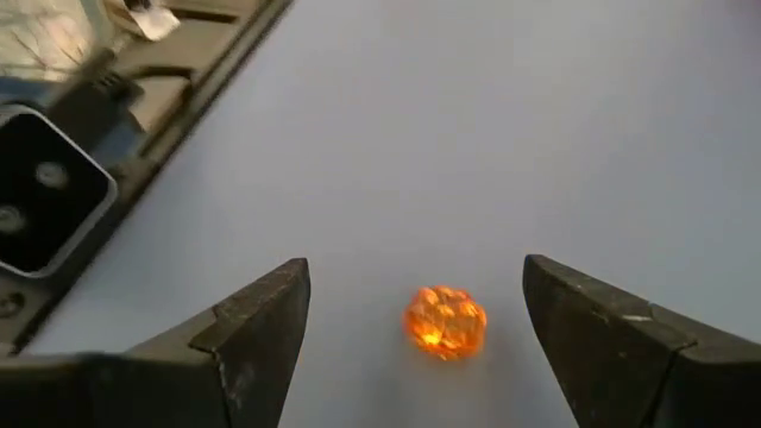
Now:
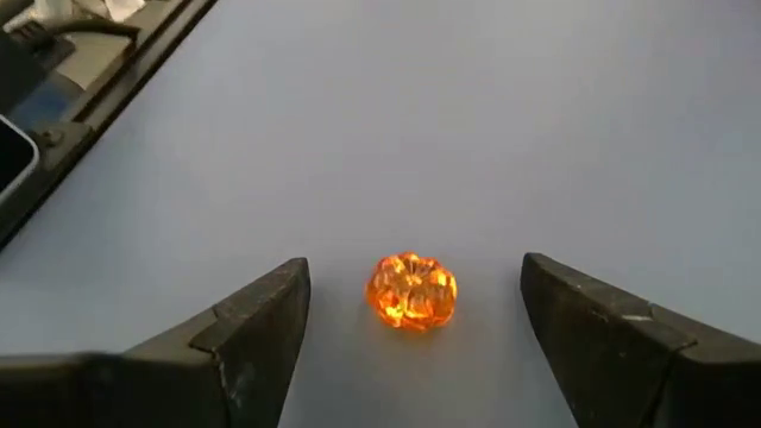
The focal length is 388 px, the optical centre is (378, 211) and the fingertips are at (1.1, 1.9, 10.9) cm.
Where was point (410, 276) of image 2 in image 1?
[442, 307]
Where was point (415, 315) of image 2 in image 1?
[450, 344]
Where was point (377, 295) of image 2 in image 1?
[414, 323]
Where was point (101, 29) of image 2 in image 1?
[163, 72]
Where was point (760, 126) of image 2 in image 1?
out of view
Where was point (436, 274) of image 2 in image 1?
[466, 304]
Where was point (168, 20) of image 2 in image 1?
[221, 59]
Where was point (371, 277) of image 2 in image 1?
[408, 307]
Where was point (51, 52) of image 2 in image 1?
[126, 98]
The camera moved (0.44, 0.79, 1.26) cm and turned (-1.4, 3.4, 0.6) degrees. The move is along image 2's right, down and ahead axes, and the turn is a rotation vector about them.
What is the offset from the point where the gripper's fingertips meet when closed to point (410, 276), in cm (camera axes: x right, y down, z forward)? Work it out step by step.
Same point in image 1: (442, 307)
Lens distortion: small
Corrected for the turn = (442, 307) rotated by (1.4, -3.4, -0.6) degrees = (419, 296)
Disparity in y = 296 - 276 = 20 px
Pixels from centre = 296 - 211 = 85 px
Depth = (focal length * move down - pixels from centre * move ahead) / disparity = (388 * 0.79 - 85 * 1.26) / 20 = (306.52 - 107.1) / 20 = 199.42 / 20 = 10.0 cm
Right of the camera = (x - centre x) * depth / focal length = (410 - 378) * 10.0 / 388 = 0.8 cm
Down from the camera = (y - centre y) * depth / focal length = (276 - 211) * 10.0 / 388 = 1.7 cm
From the fingertips = (right, down, depth) - fingertips = (0.8, 1.7, 10.0) - (1.1, 1.9, 10.9) = (-0.3, -0.2, -0.9) cm
Between the fingers? yes
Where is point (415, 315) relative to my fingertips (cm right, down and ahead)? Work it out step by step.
Same point in image 1: (450, 344)
Lens distortion: small
Corrected for the turn = (450, 344) rotated by (1.4, -3.4, -0.6) degrees = (427, 332)
Disparity in y = 332 - 315 = 17 px
Pixels from centre = 332 - 211 = 121 px
Depth = (focal length * move down - pixels from centre * move ahead) / disparity = (388 * 0.79 - 121 * 1.26) / 17 = (306.52 - 152.46) / 17 = 154.06 / 17 = 9.1 cm
Right of the camera = (x - centre x) * depth / focal length = (415 - 378) * 9.1 / 388 = 0.9 cm
Down from the camera = (y - centre y) * depth / focal length = (315 - 211) * 9.1 / 388 = 2.4 cm
From the fingertips = (right, down, depth) - fingertips = (0.9, 2.4, 9.1) - (1.1, 1.9, 10.9) = (-0.2, 0.5, -1.8) cm
Between the fingers? yes
